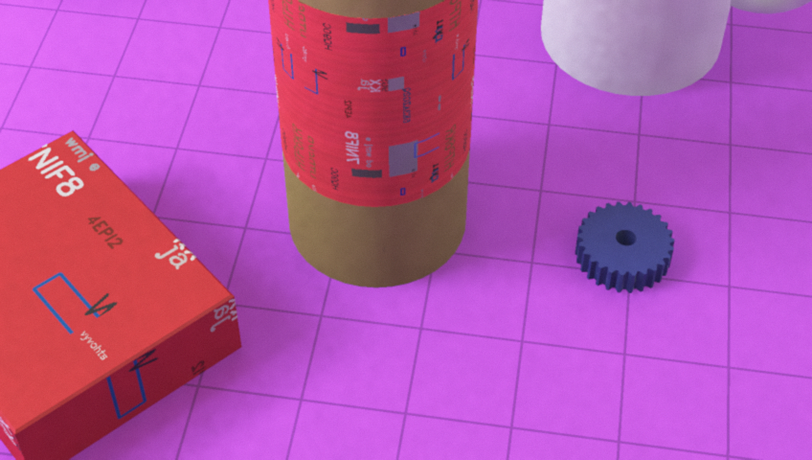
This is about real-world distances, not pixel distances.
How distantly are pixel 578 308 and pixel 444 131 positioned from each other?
80 mm

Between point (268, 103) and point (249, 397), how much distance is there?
127mm

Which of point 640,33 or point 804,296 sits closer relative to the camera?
point 804,296

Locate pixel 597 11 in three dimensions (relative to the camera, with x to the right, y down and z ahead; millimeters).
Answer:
(67, -76, 494)

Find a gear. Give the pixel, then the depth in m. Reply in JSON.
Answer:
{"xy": [624, 247], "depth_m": 0.459}

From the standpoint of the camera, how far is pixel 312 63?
1.281ft

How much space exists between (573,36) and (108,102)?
170mm

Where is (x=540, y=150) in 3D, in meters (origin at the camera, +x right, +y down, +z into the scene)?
(0.047, -0.028, 0.499)

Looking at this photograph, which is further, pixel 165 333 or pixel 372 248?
pixel 372 248

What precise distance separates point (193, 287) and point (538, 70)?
170 mm

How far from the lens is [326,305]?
17.91 inches

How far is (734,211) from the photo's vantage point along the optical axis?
0.481 metres

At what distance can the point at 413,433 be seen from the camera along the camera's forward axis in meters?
0.424

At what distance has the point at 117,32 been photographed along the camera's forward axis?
53.9 cm

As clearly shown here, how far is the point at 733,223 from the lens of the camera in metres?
0.478

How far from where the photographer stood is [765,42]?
0.536m

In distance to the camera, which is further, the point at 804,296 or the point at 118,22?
the point at 118,22

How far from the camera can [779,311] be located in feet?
1.488
